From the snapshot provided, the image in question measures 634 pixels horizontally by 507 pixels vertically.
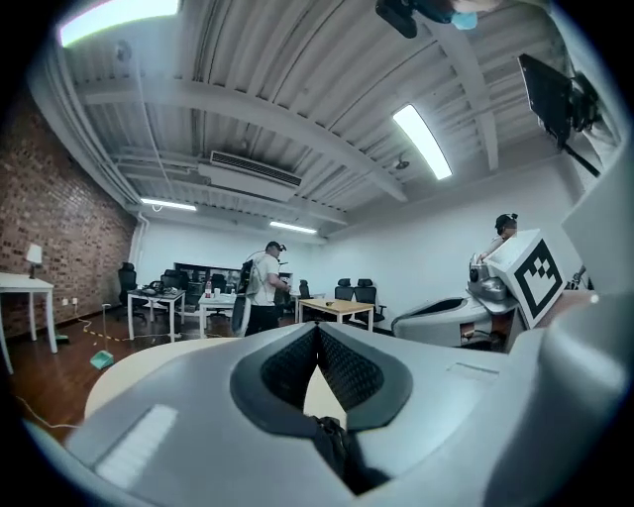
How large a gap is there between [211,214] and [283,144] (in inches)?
116.05

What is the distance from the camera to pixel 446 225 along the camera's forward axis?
2.058 meters

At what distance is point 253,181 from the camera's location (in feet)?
7.156

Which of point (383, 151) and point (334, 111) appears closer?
point (334, 111)

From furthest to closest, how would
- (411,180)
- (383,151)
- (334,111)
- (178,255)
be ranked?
(178,255) → (411,180) → (383,151) → (334,111)

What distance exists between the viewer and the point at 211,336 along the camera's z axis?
2.266m

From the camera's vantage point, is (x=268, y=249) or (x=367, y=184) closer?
(x=268, y=249)

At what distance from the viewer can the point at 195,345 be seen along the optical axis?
2.046ft

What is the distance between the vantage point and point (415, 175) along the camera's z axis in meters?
2.269

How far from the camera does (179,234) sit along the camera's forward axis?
3.218 m

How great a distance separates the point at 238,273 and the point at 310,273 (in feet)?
7.921

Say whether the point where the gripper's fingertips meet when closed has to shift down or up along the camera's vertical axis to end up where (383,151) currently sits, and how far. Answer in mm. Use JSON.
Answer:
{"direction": "up", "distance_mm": 1521}

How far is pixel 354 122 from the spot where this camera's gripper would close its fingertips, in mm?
2153

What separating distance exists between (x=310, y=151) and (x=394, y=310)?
328.5 centimetres

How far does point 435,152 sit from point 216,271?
512.4 centimetres

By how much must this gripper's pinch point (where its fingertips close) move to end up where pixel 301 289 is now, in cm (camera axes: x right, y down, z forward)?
(-39.0, 96.5, 356.5)

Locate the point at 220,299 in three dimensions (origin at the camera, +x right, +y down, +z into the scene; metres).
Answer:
(-1.555, 0.811, 2.093)

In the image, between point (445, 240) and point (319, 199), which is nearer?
point (445, 240)

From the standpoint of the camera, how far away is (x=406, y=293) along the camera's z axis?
2562 mm

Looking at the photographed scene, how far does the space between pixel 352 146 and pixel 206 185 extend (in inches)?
98.90

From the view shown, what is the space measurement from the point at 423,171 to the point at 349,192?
60.13 inches

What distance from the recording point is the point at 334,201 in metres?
3.480

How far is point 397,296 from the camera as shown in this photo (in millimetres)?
2707

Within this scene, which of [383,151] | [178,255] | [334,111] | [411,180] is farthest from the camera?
[178,255]

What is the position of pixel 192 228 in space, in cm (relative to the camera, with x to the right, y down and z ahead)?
(-346.8, -59.5, 343.5)

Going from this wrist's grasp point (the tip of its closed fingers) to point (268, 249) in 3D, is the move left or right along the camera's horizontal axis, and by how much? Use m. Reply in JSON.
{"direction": "left", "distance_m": 0.611}

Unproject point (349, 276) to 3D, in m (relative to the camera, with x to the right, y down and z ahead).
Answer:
(0.865, 0.729, 3.876)
